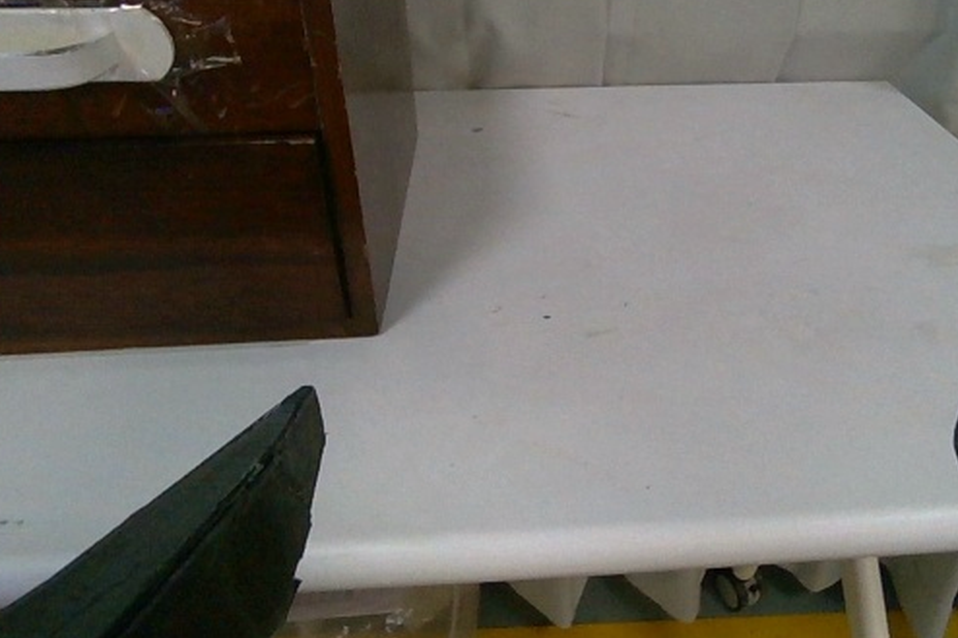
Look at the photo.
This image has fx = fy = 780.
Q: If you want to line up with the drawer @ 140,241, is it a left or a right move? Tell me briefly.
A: Left, I think.
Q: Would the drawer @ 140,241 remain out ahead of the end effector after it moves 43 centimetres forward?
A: No.
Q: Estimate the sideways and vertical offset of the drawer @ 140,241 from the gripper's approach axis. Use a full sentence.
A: Move the gripper 20.6 centimetres to the left and 11.4 centimetres down.
